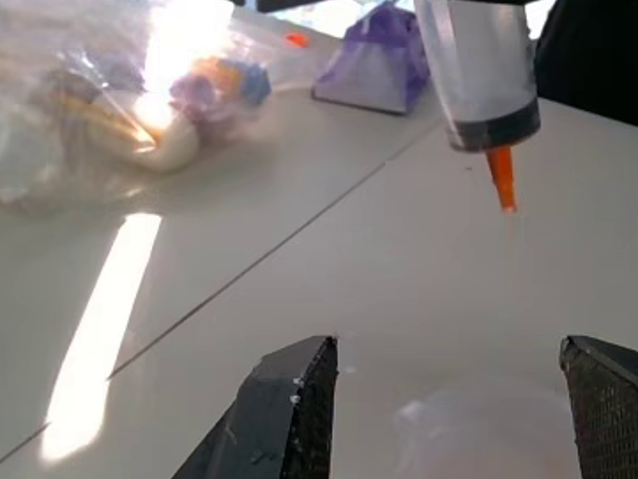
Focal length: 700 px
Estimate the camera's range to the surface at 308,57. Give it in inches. I'd estimate 26.8 inches.
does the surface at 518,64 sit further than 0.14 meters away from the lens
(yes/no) yes
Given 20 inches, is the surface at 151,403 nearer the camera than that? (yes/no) yes
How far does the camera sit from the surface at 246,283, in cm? About 44.3 centimeters.
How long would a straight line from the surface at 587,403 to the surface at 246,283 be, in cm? Approximately 36.6 centimeters.
